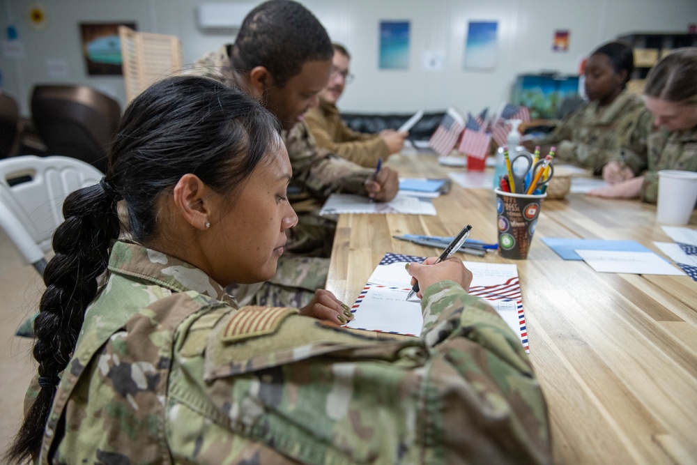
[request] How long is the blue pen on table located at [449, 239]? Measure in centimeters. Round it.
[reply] 15 centimeters
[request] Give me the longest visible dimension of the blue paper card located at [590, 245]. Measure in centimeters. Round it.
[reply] 16 centimeters
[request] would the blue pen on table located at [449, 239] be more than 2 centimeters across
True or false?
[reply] false
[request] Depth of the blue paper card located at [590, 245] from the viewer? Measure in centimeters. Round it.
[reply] 86 centimeters
